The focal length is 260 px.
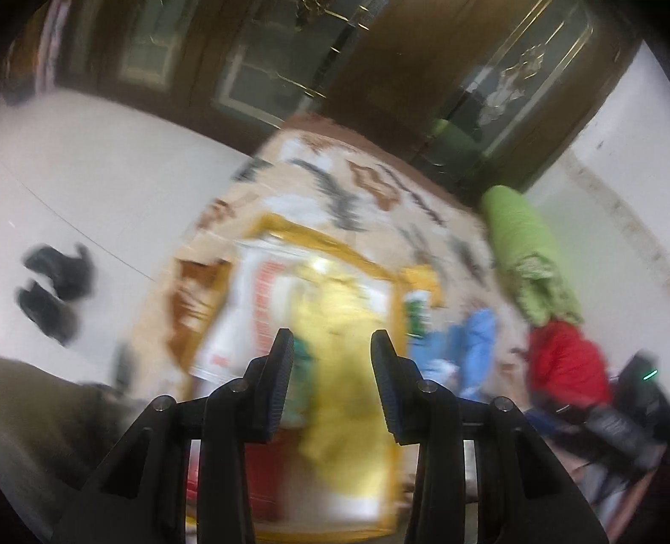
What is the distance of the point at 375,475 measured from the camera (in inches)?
6.93

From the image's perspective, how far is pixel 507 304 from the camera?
1.759 ft

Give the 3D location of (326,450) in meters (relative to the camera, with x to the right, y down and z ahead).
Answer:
(-0.006, 0.137, 0.168)

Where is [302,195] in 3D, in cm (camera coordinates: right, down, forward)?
(-4.8, -11.2, 36.9)

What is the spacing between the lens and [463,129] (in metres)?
0.876

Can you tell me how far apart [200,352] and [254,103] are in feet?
3.723

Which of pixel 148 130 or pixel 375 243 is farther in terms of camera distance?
pixel 148 130

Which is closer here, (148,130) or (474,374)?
(474,374)

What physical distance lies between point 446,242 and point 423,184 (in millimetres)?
215

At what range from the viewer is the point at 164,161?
0.823 m

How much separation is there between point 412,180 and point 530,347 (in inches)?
20.51

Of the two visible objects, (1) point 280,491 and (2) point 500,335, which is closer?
(1) point 280,491

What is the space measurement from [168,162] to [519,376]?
132.5cm

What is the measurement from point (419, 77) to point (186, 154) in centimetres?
99.2

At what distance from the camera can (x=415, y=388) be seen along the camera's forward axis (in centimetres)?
7.6

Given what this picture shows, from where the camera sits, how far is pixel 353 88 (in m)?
0.838

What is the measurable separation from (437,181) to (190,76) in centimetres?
126.1

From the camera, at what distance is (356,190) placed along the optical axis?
447 millimetres

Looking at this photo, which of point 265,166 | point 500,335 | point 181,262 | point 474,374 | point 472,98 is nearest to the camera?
point 181,262

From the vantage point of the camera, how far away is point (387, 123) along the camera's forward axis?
0.922 metres

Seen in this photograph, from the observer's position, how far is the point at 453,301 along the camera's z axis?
0.431m

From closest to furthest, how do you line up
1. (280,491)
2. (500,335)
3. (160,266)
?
(280,491)
(500,335)
(160,266)

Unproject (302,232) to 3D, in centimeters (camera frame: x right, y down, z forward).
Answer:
(-3.5, -4.2, 28.0)
